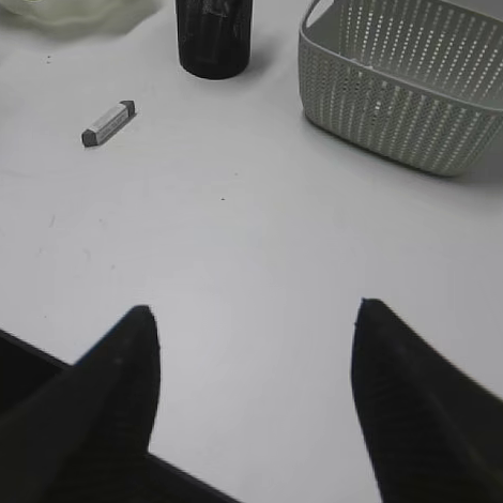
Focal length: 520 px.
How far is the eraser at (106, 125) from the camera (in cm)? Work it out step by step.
Physical size ≈ 6.5 cm
Endpoints: (84, 145), (134, 103)
Apparent size = √((134 − 84)² + (145 − 103)²) = 65 px
Depth = focal length × physical size ÷ apparent size = 520 × 6.5 ÷ 65 = 52.0 cm
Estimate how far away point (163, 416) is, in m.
0.33
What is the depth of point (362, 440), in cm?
33.2
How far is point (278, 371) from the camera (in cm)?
35.7
